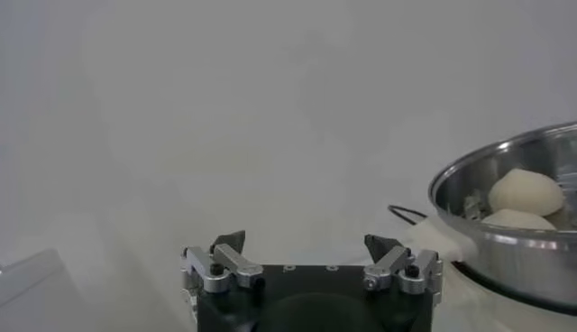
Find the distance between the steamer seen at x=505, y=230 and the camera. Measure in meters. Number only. 0.253
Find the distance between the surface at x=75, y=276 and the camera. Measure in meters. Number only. 0.730
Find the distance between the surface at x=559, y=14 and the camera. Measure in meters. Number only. 0.598
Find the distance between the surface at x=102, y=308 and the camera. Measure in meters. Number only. 0.745
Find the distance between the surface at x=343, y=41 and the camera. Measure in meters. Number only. 0.609
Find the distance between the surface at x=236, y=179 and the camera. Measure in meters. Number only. 0.677
